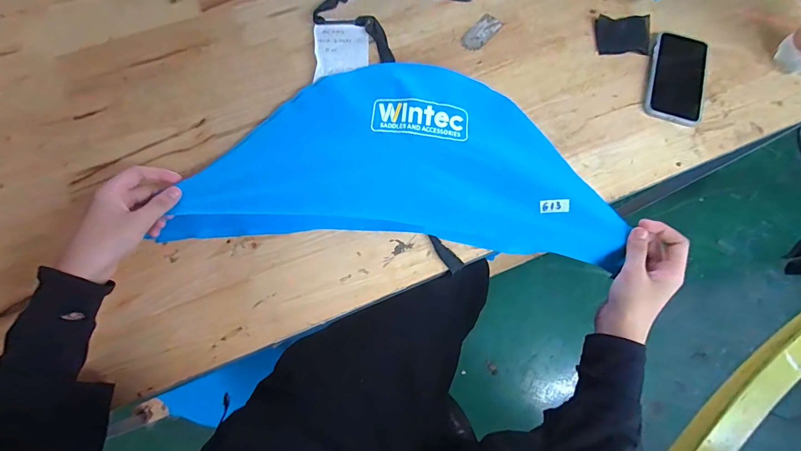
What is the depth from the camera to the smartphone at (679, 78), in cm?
51.0
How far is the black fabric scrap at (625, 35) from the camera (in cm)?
53.1
